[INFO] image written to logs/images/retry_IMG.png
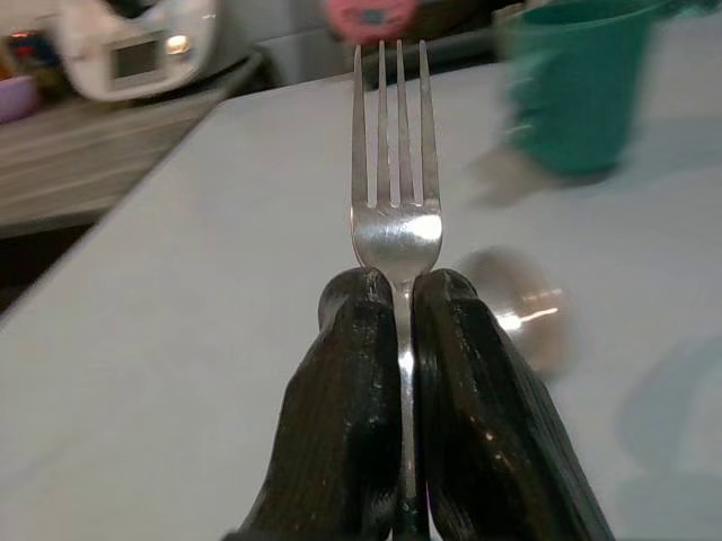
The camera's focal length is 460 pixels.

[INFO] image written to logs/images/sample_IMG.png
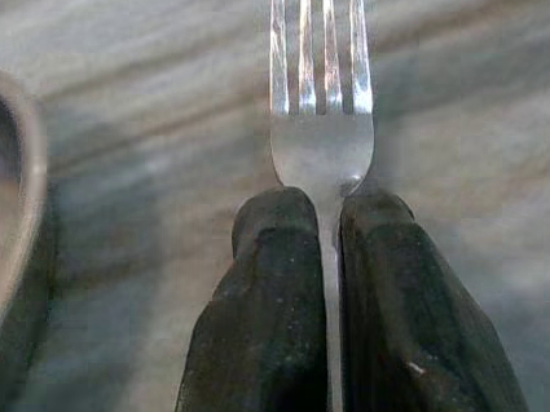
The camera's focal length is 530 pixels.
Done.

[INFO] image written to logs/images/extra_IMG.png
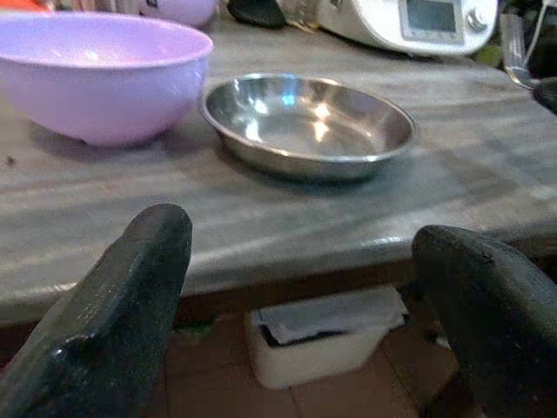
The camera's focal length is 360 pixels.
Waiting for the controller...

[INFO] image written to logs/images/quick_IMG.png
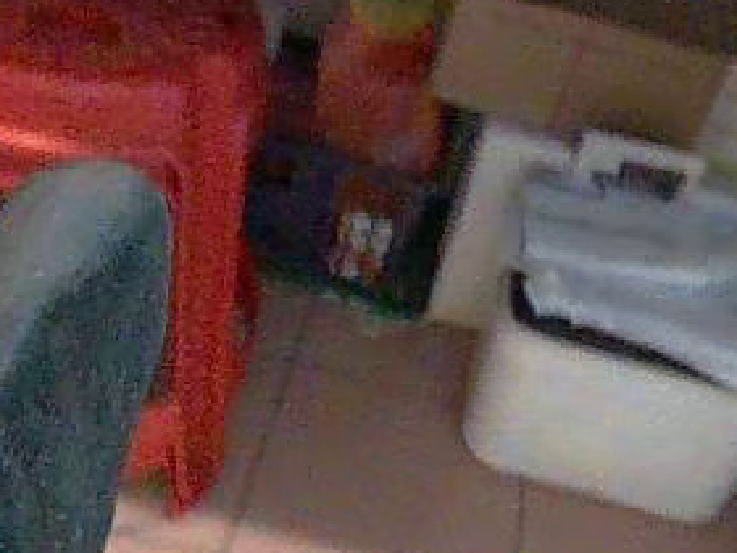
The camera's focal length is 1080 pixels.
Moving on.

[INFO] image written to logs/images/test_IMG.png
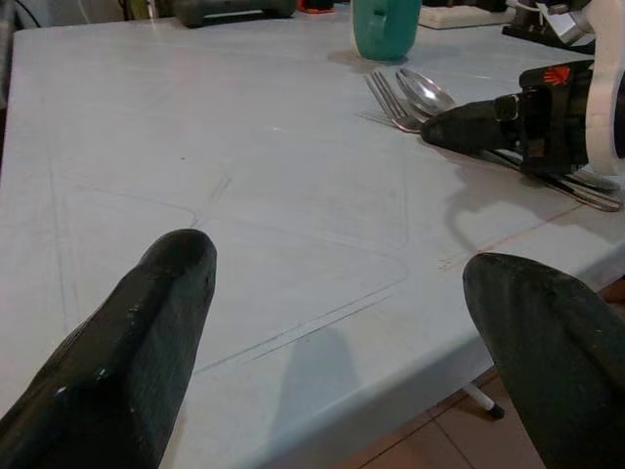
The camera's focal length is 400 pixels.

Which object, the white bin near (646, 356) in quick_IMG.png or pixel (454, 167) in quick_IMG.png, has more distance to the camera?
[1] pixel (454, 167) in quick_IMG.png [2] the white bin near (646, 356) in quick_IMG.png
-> 1
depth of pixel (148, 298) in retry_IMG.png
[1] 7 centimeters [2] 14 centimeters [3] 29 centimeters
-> 3
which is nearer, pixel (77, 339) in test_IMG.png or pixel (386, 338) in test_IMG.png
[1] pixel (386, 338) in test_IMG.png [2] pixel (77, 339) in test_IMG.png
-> 2
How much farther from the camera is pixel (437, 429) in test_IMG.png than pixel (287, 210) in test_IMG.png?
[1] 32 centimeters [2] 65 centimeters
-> 2
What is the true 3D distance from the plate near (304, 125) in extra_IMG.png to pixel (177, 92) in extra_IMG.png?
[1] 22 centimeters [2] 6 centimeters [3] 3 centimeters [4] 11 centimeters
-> 4
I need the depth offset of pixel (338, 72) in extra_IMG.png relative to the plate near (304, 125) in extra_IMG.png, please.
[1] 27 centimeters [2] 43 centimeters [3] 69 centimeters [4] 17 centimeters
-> 4
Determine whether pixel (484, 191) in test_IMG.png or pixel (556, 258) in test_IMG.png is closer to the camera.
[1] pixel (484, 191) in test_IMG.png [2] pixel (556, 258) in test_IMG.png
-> 2
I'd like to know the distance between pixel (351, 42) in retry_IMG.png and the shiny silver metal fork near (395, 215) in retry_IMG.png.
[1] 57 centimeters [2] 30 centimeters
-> 1
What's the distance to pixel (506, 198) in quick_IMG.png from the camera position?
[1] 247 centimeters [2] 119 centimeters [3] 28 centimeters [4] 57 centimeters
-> 2
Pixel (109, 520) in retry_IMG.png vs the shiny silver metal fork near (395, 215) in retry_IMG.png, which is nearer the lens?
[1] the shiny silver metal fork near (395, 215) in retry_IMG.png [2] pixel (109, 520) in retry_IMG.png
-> 1
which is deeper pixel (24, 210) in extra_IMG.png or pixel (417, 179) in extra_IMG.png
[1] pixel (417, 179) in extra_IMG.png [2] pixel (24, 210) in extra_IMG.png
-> 1
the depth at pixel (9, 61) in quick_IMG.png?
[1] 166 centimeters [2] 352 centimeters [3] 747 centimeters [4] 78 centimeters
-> 4
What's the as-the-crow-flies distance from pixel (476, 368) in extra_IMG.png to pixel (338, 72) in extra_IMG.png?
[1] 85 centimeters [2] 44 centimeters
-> 2
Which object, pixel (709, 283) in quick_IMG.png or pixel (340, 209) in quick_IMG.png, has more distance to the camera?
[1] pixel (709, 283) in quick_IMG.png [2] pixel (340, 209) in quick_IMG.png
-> 2
